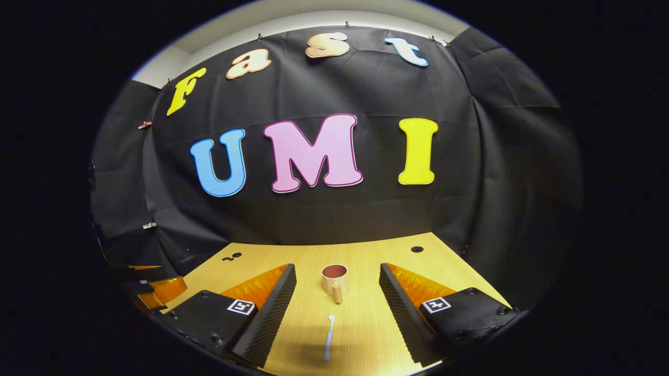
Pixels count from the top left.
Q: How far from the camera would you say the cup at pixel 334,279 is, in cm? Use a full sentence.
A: From the viewpoint of this photo, the cup at pixel 334,279 is 37.2 cm away.
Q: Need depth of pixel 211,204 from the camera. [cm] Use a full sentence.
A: In camera coordinates, pixel 211,204 has a depth of 68.2 cm.
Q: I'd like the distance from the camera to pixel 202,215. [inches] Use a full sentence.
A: The distance from the camera to pixel 202,215 is 26.7 in.
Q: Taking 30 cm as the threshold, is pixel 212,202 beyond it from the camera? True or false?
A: true
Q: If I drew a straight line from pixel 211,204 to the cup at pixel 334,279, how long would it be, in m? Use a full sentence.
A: The segment joining pixel 211,204 and the cup at pixel 334,279 has a length of 0.720 m.
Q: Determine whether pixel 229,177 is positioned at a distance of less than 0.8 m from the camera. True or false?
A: true
